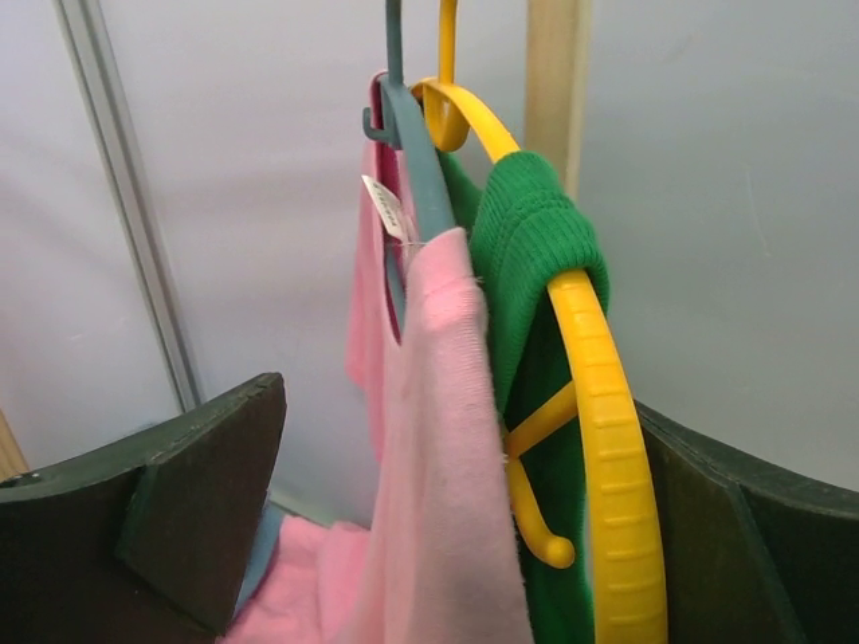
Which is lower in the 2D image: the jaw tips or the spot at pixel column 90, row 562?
the spot at pixel column 90, row 562
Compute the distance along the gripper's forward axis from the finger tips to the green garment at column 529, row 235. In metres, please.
0.009 metres
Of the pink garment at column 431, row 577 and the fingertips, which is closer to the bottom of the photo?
the pink garment at column 431, row 577
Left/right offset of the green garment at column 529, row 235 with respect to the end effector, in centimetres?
2.1 centimetres to the right
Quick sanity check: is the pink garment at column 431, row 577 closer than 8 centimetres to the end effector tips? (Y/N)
Y
